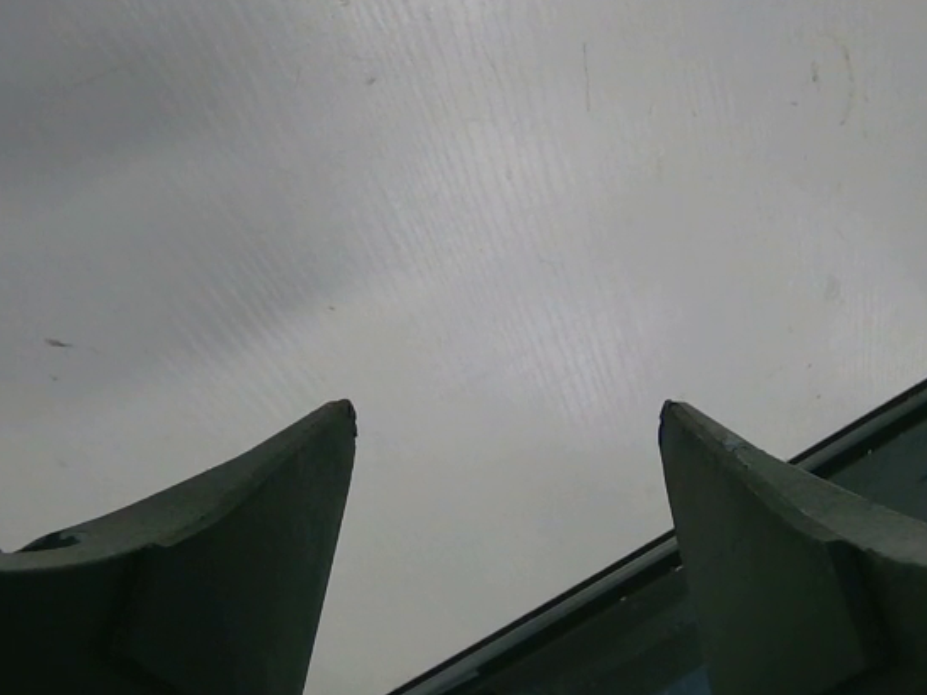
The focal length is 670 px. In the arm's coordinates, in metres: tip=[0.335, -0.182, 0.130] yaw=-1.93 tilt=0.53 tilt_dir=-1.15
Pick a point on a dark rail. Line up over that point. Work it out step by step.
Dark rail: pixel (916, 432)
Where the gripper would land: (388, 243)
Gap right in the picture ≈ 0.341 m
Gap up in the picture ≈ -0.186 m
Picture right, in the arm's axes = (cos(yaw), sin(yaw)) = (cos(-1.93), sin(-1.93)) = (-0.352, -0.936)
Picture up, in the arm's axes = (-sin(yaw), cos(yaw)) = (0.936, -0.352)
Move = gap right × picture right + gap up × picture up = 0.341 × (-0.352, -0.936) + (-0.186) × (0.936, -0.352) = (-0.294, -0.254) m
Goal = tip + move = (0.335, -0.182) + (-0.294, -0.254) = (0.041, -0.436) m
Length of the move = √((-0.294)² + (-0.254)²) = 0.389 m
Already lined up (within 0.02 m)? 0.389 ≥ 0.02, so no
